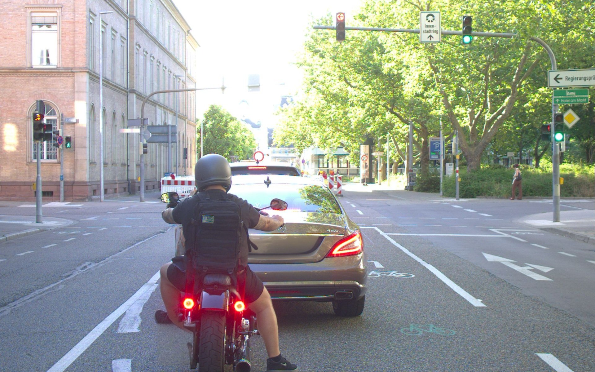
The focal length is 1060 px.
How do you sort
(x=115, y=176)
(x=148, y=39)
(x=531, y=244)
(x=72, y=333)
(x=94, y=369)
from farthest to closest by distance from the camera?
(x=148, y=39), (x=115, y=176), (x=531, y=244), (x=72, y=333), (x=94, y=369)

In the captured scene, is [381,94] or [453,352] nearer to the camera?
[453,352]

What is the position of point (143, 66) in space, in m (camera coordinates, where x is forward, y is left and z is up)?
(60.73, 8.72, 6.55)

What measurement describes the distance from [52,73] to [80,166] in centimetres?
437

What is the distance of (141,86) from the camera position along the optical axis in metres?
60.7

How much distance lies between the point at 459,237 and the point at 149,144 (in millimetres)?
41840

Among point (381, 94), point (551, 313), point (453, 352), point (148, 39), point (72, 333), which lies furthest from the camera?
point (381, 94)

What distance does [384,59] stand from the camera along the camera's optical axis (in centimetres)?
7012

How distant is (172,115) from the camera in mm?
74018

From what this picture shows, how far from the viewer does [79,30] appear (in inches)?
1901

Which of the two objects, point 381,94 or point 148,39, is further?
point 381,94

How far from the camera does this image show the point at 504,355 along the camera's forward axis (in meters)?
8.80

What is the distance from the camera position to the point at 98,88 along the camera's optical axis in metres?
48.8

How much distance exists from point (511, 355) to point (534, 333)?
1266 millimetres

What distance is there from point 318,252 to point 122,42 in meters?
48.6

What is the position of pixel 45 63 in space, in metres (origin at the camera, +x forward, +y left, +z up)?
(48.59, 11.44, 5.39)

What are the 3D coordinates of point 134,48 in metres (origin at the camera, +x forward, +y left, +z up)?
(59.90, 9.05, 7.47)

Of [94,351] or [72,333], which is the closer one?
[94,351]

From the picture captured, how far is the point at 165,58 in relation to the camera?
231ft

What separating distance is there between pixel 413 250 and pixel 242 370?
13.4 metres

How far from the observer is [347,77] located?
76.1 metres

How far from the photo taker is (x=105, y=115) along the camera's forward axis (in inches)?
2011

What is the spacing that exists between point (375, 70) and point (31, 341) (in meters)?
62.5
